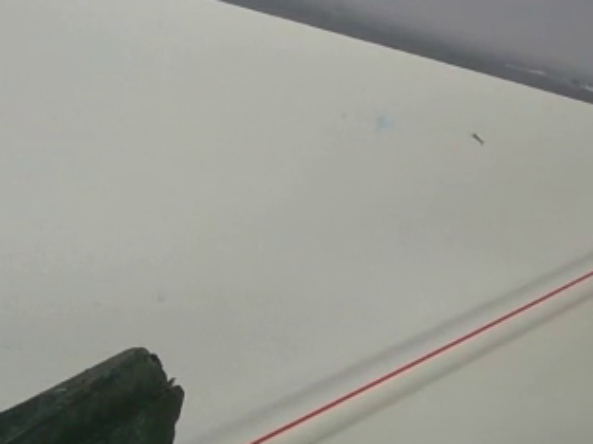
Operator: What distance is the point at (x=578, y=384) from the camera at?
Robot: 22.1 in.
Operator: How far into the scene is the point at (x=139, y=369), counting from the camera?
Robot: 5.5 in.
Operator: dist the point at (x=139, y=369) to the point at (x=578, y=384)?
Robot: 19.3 in.
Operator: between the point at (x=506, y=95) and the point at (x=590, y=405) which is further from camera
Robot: The point at (x=506, y=95).
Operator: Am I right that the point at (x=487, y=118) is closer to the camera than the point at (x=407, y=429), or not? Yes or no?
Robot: No.
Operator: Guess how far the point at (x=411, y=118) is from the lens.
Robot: 25.0 in.
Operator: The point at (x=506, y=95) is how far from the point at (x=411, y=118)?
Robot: 4.3 in.
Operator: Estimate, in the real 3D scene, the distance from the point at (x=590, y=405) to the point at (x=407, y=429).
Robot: 5.9 in.
